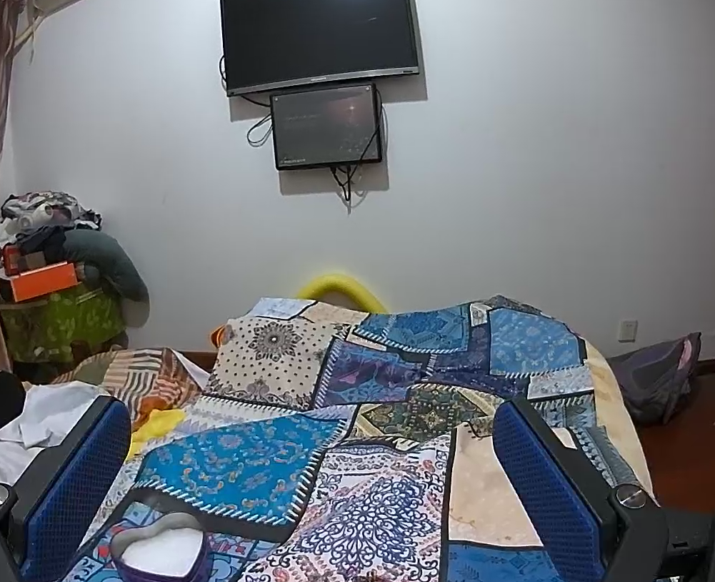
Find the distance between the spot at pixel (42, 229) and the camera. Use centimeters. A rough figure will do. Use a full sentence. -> Along the camera's viewing axis, the spot at pixel (42, 229) is 145 centimeters out.
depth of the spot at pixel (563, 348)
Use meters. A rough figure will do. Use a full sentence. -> In camera coordinates, the spot at pixel (563, 348) has a depth of 0.83 meters.
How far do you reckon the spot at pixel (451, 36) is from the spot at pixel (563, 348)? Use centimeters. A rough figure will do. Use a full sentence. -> The distance separating the spot at pixel (451, 36) and the spot at pixel (563, 348) is roughly 121 centimeters.
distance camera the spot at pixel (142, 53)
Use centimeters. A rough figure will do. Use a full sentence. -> The z-distance from the camera to the spot at pixel (142, 53) is 157 centimeters.
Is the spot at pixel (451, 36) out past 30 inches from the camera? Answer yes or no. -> yes
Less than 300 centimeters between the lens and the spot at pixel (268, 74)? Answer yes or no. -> yes
